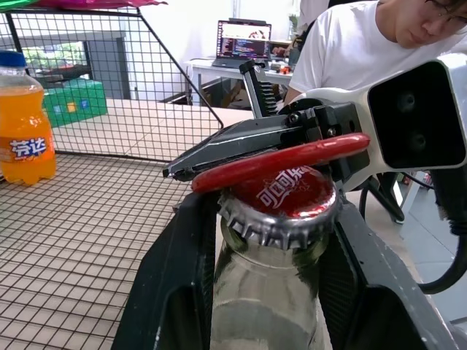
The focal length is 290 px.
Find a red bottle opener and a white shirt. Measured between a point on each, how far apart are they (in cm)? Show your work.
Red bottle opener: at (323, 151), depth ≈ 7.3 cm
White shirt: at (347, 55), depth ≈ 79.9 cm
Difference in the image plane ≈ 43.7 cm
Depth difference = 79.9 - 7.3 = 72.6 cm
Total distance = √(difference in the image plane² + depth difference²) = √(43.7² + 72.6²) = 84.7 cm
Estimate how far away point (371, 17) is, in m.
0.77
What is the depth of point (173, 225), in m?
0.07
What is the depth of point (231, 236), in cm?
7.4
